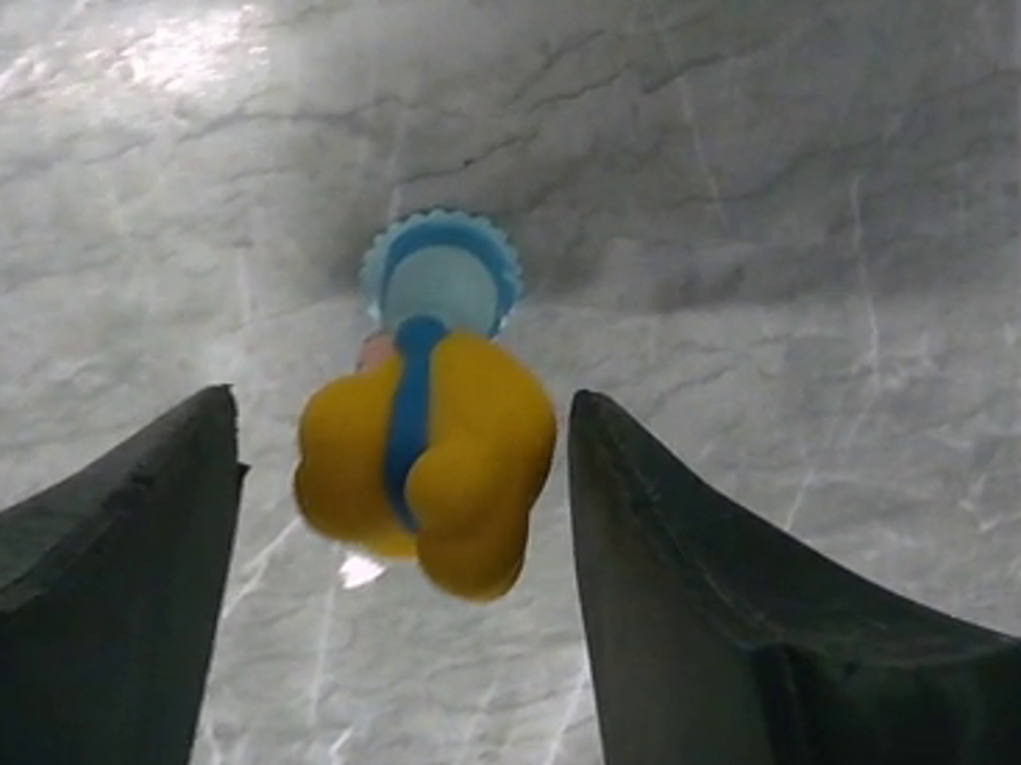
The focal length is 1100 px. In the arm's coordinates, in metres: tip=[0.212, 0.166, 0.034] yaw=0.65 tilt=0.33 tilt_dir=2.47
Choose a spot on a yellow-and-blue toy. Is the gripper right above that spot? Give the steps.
Yellow-and-blue toy: at (427, 449)
Spot straight below the gripper: (399, 413)
Gap right in the picture ≈ 0.006 m
Gap up in the picture ≈ 0.013 m, after correcting for the viewing angle (in raw pixels, the point is below the landing spot)
Picture right, in the arm's axes = (cos(yaw), sin(yaw)) = (cos(0.65), sin(0.65)) = (0.796, 0.605)
Picture up, in the arm's axes = (-sin(yaw), cos(yaw)) = (-0.605, 0.796)
Move = gap right * picture right + gap up * picture up = 0.006 * (0.796, 0.605) + 0.013 * (-0.605, 0.796) = (-0.003, 0.014) m
Target = tip + move = (0.212, 0.166) + (-0.003, 0.014) = (0.209, 0.180) m
Distance to move = sqrt((-0.003)^2 + 0.014^2) = 0.014 m
Lined up (within 0.02 m)? 0.014 < 0.02, so yes
